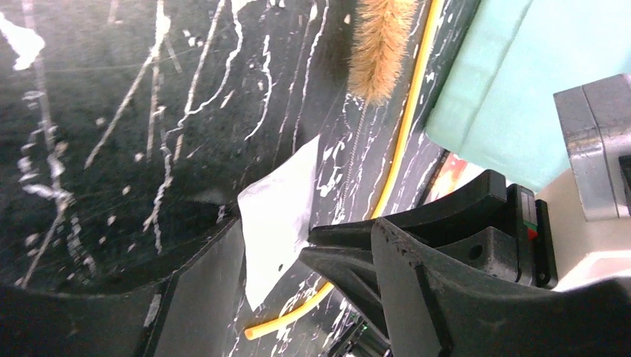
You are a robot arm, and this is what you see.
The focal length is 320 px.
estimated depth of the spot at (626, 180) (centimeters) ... 10.0
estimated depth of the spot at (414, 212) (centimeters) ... 18.8
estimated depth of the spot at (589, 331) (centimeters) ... 3.7
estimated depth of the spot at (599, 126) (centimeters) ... 10.4
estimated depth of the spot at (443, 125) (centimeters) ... 32.2
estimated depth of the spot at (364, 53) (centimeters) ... 14.8
